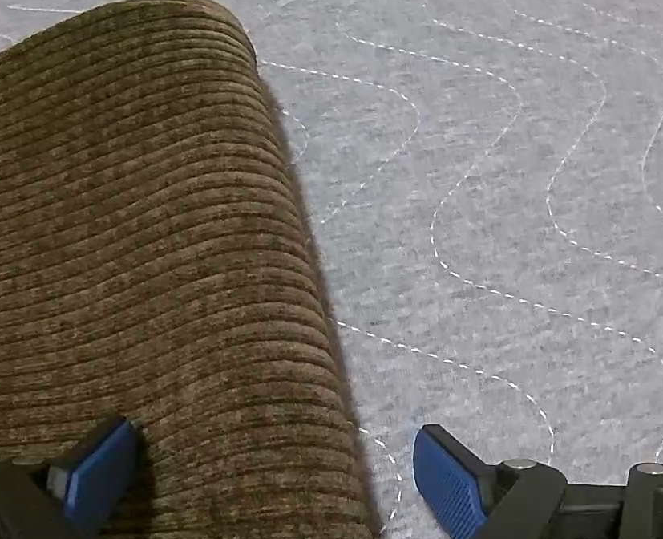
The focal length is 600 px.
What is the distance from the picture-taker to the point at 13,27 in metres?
0.34

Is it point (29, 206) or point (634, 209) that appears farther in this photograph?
point (634, 209)

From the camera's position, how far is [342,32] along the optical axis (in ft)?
1.00

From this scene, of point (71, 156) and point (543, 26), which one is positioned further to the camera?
point (543, 26)

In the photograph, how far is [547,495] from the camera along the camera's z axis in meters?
0.09

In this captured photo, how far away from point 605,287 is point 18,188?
208 millimetres

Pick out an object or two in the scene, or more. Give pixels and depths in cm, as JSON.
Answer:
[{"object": "olive-brown ribbed corduroy pants", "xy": [3, 251], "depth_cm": 16.6}, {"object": "grey quilted mattress", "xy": [564, 115], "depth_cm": 26.2}]

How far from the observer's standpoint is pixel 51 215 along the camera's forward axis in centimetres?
16.5

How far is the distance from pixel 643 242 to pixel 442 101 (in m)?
0.11

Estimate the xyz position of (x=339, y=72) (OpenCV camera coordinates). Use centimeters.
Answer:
(0.5, -9.6, 28.3)

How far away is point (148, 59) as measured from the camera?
0.586 ft

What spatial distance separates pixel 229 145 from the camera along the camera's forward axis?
0.16 metres

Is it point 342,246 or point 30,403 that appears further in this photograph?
point 342,246

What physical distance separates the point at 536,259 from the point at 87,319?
0.515 ft

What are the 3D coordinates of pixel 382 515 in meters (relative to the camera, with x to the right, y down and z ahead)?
(0.016, 0.072, 0.165)

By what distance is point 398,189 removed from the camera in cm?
23.8

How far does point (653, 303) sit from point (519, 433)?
7.7cm

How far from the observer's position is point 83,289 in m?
0.16
